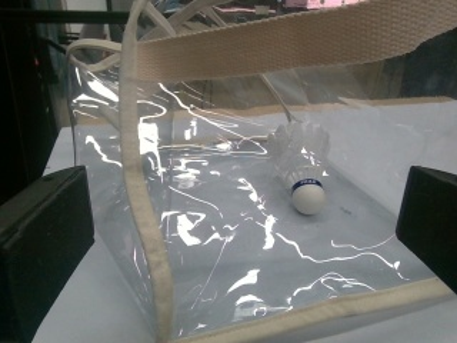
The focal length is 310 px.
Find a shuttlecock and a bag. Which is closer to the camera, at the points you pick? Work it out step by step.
Shuttlecock: at (294, 167), depth ≈ 31.4 cm
Bag: at (246, 270), depth ≈ 21.4 cm
Comparison: 21.4 < 31.4
Closer: bag
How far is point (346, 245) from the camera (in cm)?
23.6
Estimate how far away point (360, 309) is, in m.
0.168
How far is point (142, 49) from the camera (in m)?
0.156
